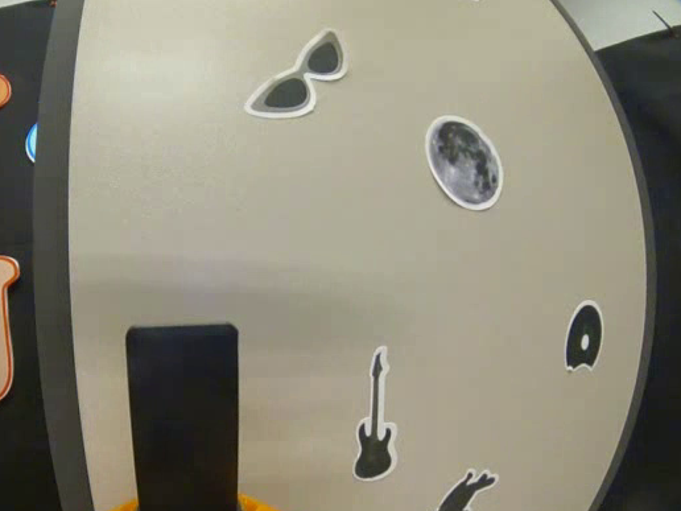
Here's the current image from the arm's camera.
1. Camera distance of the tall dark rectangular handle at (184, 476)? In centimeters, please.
10.1cm
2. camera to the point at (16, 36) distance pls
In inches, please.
23.3in
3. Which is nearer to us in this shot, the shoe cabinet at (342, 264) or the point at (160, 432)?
the point at (160, 432)
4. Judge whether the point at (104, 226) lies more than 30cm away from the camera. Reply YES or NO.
NO
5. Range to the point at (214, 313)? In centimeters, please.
13.6cm
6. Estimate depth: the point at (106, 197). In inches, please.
4.9in
